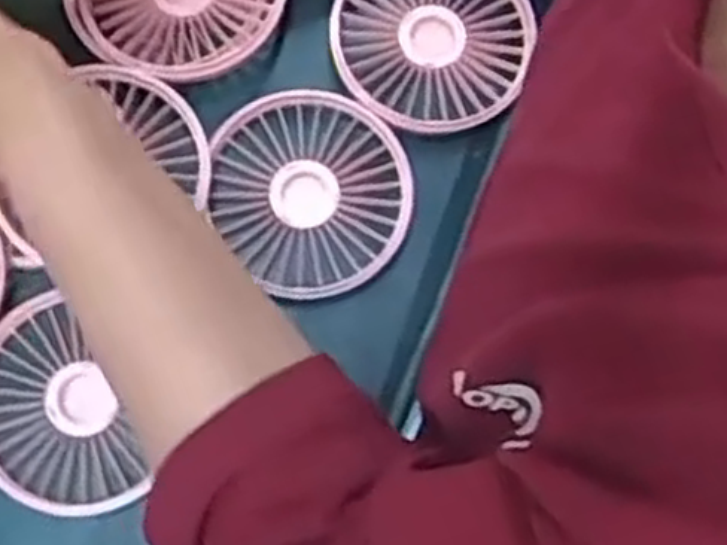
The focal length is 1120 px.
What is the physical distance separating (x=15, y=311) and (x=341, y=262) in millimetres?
135

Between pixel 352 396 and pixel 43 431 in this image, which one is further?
pixel 43 431

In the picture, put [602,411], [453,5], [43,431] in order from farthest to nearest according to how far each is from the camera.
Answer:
[453,5] → [43,431] → [602,411]

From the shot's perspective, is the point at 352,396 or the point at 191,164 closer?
the point at 352,396

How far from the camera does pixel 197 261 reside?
0.383 m

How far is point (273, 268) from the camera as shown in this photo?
0.465 metres

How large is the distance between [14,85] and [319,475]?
0.159m

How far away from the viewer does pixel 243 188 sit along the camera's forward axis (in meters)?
0.474

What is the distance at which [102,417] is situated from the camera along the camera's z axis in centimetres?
44.3

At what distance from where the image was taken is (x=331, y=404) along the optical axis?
1.256 feet

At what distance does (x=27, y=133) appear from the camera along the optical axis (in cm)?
35.2

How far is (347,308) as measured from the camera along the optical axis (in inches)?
18.38

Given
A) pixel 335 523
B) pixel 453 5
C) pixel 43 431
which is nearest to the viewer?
pixel 335 523

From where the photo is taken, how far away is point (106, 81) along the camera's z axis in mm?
464

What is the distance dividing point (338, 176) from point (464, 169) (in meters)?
0.056

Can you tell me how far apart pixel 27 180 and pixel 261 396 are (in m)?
0.105

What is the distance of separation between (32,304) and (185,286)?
10.8 cm

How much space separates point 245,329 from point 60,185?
0.260 feet

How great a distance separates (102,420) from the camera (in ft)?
1.455

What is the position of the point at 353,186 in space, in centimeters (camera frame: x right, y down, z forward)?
(-0.4, -3.7, 47.7)

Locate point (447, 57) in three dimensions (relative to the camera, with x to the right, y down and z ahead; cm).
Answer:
(3.7, -9.4, 48.8)

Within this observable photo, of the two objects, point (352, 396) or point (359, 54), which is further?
point (359, 54)

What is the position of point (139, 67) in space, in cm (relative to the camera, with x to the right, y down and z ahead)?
(-9.4, -8.6, 46.4)
